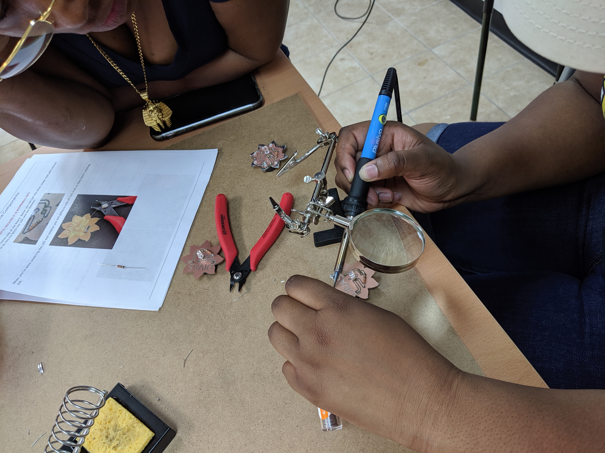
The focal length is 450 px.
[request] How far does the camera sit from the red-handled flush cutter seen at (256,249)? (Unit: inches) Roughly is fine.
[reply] Around 16 in.
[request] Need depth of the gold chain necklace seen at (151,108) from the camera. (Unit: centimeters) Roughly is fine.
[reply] Around 52 cm.
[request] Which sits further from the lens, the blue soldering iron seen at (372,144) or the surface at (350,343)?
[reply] The blue soldering iron seen at (372,144).
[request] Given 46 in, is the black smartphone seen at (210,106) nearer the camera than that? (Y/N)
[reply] Y.
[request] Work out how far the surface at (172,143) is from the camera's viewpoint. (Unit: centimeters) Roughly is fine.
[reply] Around 53 cm.
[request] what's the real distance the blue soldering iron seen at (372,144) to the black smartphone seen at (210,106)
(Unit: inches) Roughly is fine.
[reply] Around 9 in.
